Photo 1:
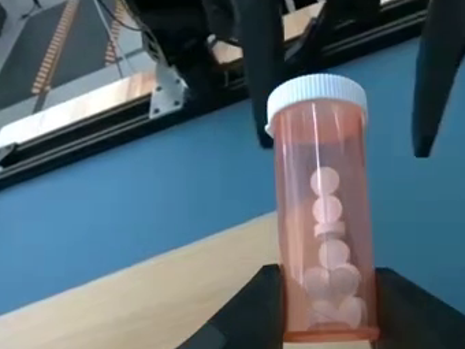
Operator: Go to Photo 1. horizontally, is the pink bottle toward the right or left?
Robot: right
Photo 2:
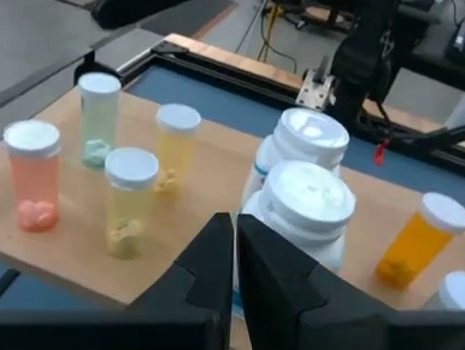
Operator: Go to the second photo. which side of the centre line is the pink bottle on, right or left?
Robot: left
